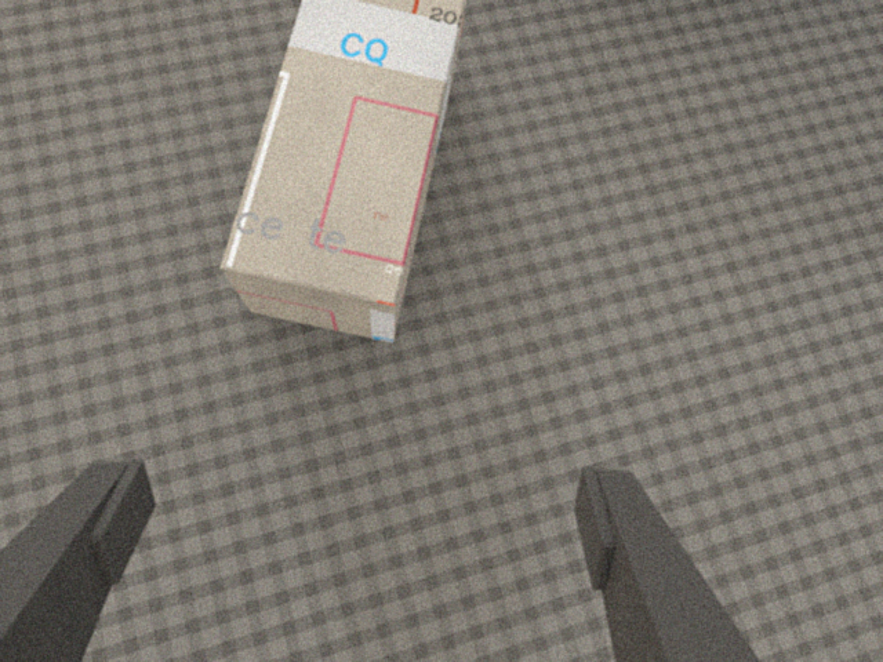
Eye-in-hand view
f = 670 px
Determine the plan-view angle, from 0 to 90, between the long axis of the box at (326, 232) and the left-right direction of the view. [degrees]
approximately 79 degrees
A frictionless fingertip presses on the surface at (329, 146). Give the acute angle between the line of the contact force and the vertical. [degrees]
approximately 0 degrees
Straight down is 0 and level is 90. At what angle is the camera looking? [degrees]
approximately 15 degrees
